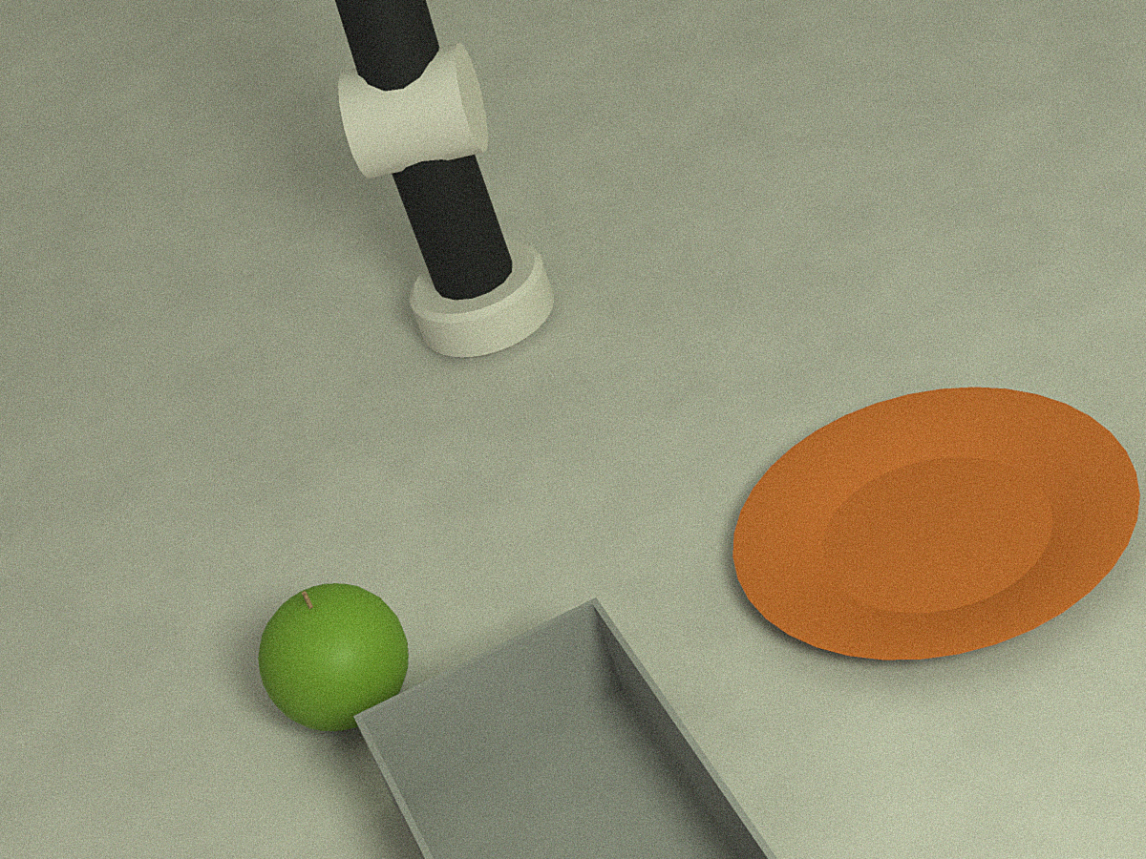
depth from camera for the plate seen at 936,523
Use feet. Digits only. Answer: 4.0
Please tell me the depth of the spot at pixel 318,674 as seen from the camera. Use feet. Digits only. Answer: 3.9
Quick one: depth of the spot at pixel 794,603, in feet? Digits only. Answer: 3.9
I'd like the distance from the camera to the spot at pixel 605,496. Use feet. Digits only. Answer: 4.3
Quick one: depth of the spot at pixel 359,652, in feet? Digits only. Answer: 3.9
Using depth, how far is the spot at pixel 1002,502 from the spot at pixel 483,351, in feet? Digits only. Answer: 1.2
